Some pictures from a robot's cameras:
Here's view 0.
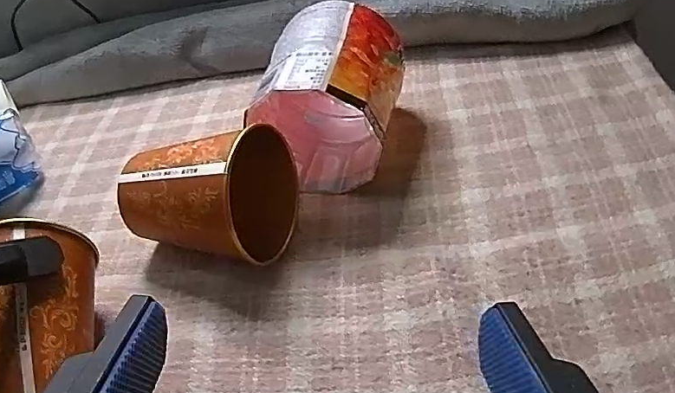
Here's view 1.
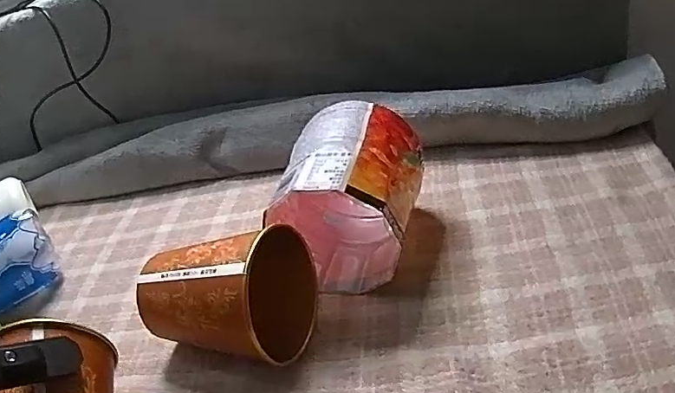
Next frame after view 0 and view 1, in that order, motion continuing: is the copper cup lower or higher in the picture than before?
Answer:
Lower
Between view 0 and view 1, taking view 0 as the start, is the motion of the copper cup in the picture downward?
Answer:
Yes
